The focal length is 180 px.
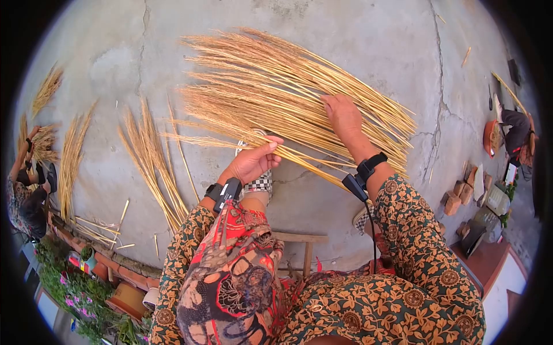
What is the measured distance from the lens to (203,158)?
0.481 m

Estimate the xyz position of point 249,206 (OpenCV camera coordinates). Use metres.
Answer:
(-0.056, 0.056, 0.370)

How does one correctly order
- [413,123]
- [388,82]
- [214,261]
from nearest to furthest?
[214,261], [388,82], [413,123]

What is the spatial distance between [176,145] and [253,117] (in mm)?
242

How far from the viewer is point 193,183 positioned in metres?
0.510

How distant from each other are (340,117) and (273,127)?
168 millimetres

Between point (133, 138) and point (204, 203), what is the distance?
360mm

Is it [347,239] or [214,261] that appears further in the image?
[347,239]

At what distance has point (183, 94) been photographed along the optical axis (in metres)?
0.383

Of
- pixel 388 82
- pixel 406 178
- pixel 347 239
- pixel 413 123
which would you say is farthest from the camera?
pixel 347 239

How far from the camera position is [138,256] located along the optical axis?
2.172 ft

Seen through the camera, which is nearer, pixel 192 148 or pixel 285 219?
pixel 192 148

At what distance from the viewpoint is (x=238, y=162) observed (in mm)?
376

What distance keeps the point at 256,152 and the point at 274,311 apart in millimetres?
299

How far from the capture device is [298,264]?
2.340 ft

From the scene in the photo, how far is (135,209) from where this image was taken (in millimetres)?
539

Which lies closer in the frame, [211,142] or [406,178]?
[211,142]

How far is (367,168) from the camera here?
12.57 inches

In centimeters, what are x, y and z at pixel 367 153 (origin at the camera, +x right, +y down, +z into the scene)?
(18.6, -5.3, 32.6)

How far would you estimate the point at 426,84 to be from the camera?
1.341 feet

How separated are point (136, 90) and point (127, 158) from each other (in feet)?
0.758

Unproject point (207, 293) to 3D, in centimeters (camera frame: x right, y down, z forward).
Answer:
(-6.7, 11.1, 13.7)

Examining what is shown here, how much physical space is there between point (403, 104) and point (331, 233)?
1.776 ft
